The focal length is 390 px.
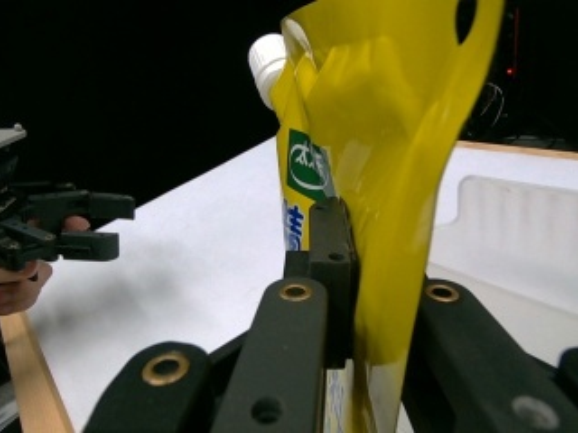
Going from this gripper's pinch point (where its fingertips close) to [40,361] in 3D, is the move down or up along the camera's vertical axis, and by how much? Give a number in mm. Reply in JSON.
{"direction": "down", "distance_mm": 125}

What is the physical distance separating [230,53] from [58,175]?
0.567m

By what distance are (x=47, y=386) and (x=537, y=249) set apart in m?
0.388

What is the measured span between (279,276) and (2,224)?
0.224m

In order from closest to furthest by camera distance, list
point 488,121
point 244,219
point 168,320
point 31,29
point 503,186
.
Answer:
point 503,186 → point 168,320 → point 244,219 → point 31,29 → point 488,121

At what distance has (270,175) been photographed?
0.588 metres

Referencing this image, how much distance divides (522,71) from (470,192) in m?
1.829

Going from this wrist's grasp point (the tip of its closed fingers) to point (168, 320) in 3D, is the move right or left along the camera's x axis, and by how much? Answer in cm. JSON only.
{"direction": "left", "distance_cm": 12.4}

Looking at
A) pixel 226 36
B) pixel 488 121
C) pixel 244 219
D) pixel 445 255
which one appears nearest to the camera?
pixel 445 255

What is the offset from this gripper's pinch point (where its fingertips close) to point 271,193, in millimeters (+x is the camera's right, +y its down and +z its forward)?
(-38, -37, 422)

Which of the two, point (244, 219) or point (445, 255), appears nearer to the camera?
point (445, 255)

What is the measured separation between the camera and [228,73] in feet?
3.813

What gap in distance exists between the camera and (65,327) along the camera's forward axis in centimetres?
40.0

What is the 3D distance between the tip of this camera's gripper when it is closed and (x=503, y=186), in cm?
17.4

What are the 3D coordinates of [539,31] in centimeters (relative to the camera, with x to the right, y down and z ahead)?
(101.1, -74.9, 151.6)

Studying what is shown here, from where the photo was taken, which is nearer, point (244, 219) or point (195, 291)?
point (195, 291)

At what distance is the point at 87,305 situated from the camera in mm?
422

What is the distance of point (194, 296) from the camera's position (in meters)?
0.385

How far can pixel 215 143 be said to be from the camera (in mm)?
1194

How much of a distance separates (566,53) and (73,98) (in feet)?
5.323

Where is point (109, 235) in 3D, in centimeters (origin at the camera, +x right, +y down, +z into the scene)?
(-14.7, 1.6, 33.1)

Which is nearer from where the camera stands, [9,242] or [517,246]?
[517,246]

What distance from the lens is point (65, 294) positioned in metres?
0.453

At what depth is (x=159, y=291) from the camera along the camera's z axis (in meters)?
0.410

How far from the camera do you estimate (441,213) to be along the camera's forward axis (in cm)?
38.4

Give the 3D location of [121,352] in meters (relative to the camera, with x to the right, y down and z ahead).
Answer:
(-0.143, 0.117, 0.345)

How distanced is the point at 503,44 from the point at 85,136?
5.707ft
